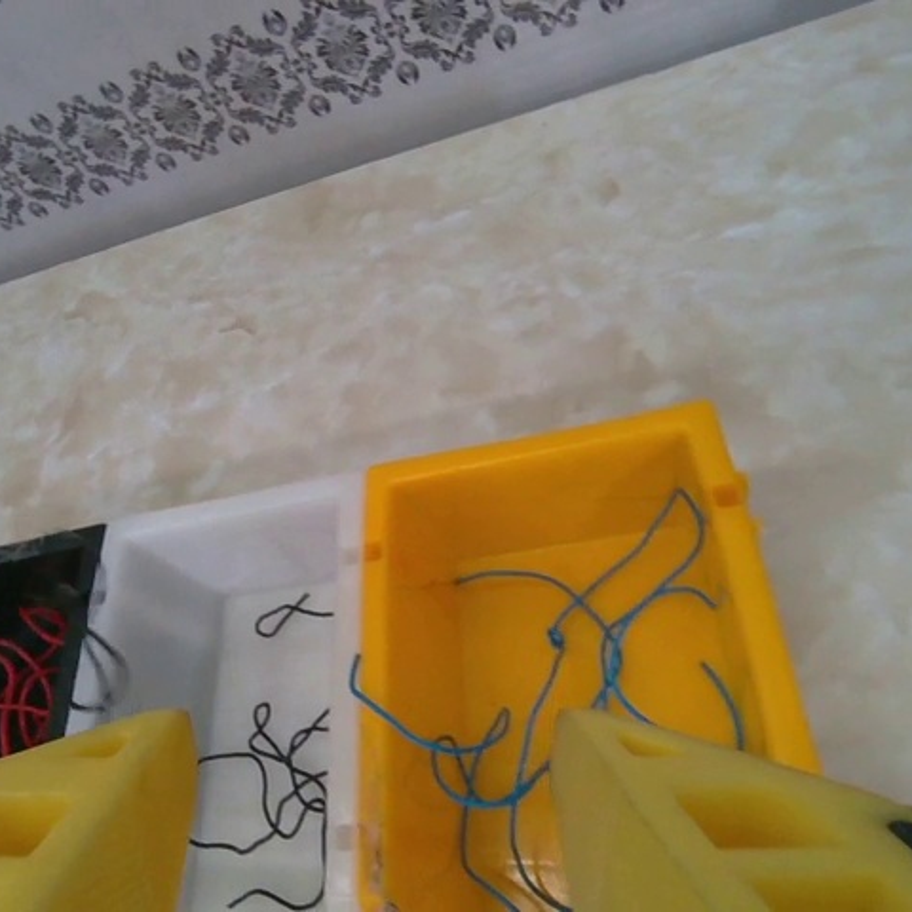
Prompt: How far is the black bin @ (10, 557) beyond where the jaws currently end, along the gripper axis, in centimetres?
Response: 21.6cm or so.

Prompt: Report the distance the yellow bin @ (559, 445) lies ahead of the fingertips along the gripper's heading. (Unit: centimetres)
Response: Approx. 15.8cm.

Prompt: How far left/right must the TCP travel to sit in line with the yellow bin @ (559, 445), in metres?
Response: I'd say 0.063m right.

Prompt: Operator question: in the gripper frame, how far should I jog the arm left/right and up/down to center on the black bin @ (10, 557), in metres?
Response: Move 0.162m left and 0.112m down.

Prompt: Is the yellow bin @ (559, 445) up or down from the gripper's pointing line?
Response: Move down.

